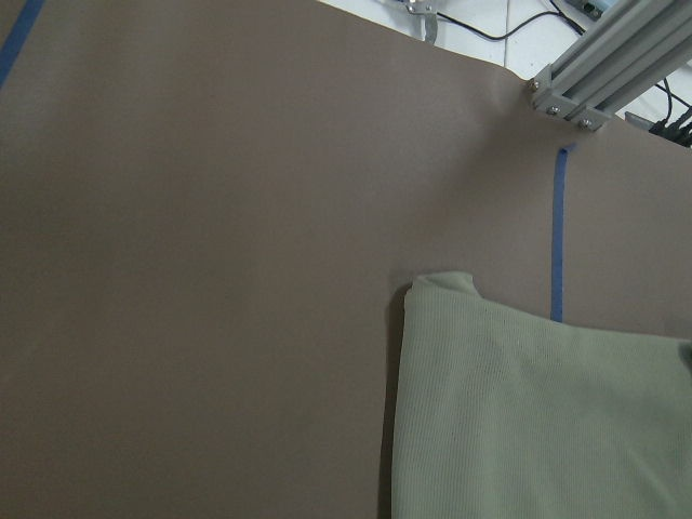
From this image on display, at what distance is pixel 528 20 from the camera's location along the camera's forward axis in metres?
0.631

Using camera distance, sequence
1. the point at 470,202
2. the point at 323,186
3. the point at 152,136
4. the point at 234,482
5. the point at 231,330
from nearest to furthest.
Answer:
1. the point at 234,482
2. the point at 231,330
3. the point at 152,136
4. the point at 323,186
5. the point at 470,202

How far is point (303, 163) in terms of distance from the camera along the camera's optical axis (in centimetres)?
34.4

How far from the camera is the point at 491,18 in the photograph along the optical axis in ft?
1.996

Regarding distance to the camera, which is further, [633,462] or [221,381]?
[633,462]

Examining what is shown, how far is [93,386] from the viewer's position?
264 mm

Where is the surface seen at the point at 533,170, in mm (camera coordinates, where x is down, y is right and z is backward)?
(-75, 152, -409)

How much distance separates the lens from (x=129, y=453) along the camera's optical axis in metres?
0.260

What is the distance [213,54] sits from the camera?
348 millimetres

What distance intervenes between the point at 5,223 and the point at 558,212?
380mm

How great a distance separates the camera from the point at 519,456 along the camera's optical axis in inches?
12.90

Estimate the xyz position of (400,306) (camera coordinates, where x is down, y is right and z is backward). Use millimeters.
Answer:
(29, 36, -336)

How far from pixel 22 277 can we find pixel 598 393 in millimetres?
378

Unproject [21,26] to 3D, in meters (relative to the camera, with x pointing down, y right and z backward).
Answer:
(-0.147, -0.203, -0.311)

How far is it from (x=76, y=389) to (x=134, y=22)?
0.240 meters

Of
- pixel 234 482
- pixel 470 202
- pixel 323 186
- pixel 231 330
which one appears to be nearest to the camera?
pixel 234 482

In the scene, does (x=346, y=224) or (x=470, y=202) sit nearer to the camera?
(x=346, y=224)

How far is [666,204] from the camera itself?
17.61 inches

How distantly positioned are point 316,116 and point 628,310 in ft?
0.936

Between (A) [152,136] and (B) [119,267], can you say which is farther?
(A) [152,136]

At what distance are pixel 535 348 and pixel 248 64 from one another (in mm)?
286

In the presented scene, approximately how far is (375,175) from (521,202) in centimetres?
12.3

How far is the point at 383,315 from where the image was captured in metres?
0.329
